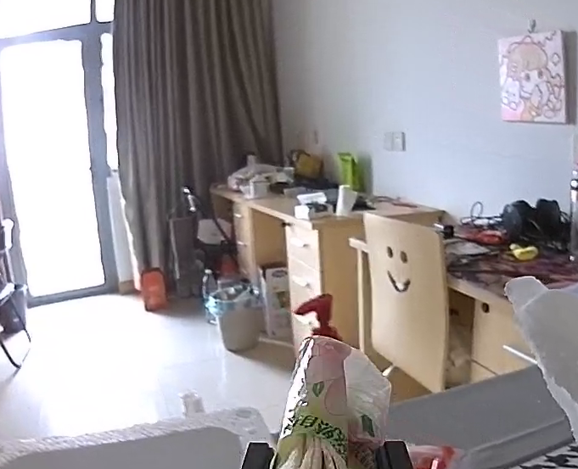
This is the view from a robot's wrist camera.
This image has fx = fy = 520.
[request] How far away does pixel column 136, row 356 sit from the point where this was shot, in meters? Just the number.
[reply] 2.648
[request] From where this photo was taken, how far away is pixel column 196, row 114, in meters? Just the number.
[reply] 3.706
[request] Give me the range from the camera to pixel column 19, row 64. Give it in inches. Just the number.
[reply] 131.9
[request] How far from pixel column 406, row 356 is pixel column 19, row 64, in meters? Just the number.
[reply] 3.448
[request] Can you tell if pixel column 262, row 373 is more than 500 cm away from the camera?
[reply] no
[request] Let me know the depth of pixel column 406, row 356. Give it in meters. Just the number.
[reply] 1.345
